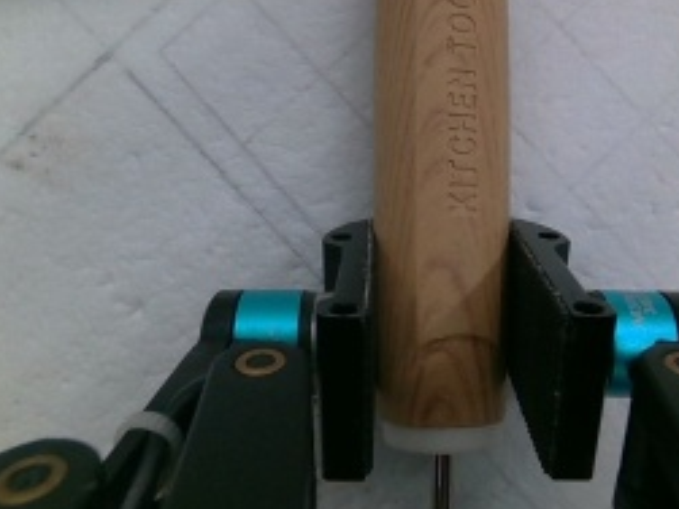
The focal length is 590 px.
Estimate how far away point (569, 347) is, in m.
0.068
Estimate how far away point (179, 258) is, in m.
0.110
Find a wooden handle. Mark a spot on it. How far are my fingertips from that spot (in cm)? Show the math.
Where the fingertips would meet: pixel (434, 282), depth ≈ 11.4 cm
Wooden handle: pixel (442, 9), depth ≈ 8.2 cm
Ahead = object depth − fingertip depth = 8.2 − 11.4 = -3.2 cm
Right of the fingertips ≈ -0.2 cm
Down from the fingertips ≈ -4.0 cm
Straight-line distance = √(ahead² + right² + down²) = √((-3.2)² + (-0.2)² + (-4.0)²) = 5.1 cm
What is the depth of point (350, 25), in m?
0.112
